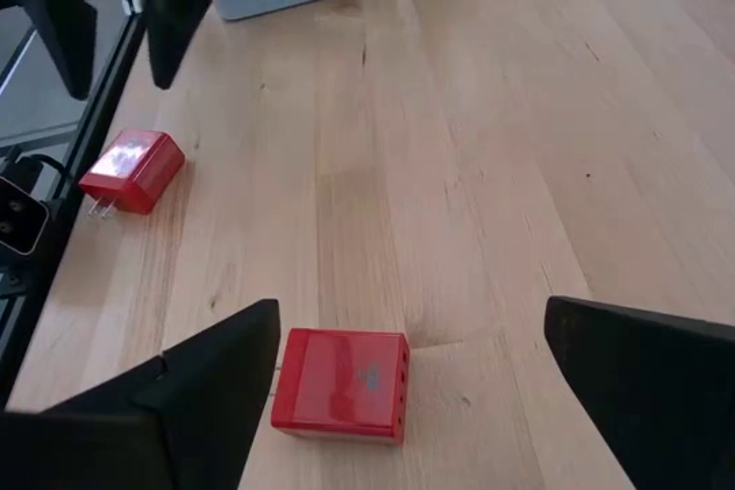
Operator: For someone standing across from the camera and looking straight back at it, is the red plug block @ 125,181 to the left or right of the red plug-like block @ 343,379?
Robot: right
Operator: Would moving the gripper right in the camera's view bring it closer to the red plug block @ 125,181?
Robot: no
